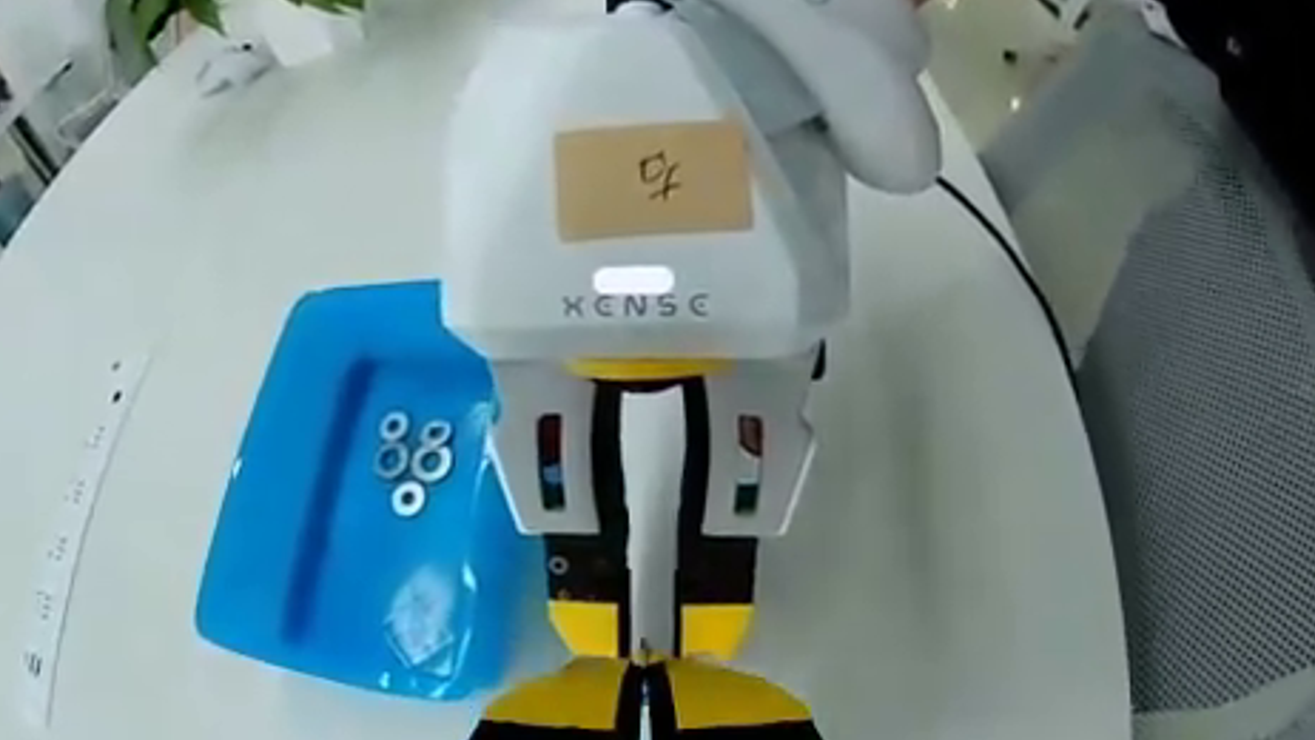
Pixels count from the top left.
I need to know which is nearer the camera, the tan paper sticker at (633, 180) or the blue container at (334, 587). The tan paper sticker.
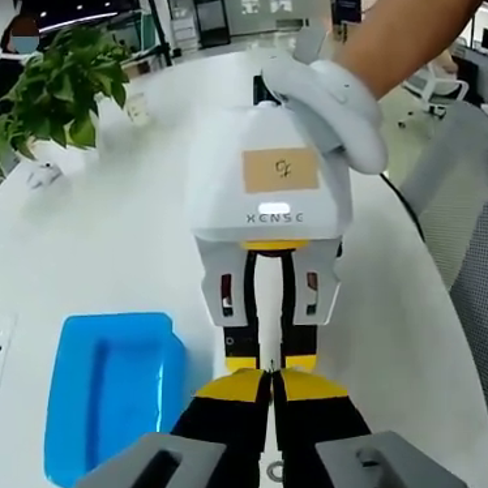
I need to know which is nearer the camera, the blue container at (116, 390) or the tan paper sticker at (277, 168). The tan paper sticker.
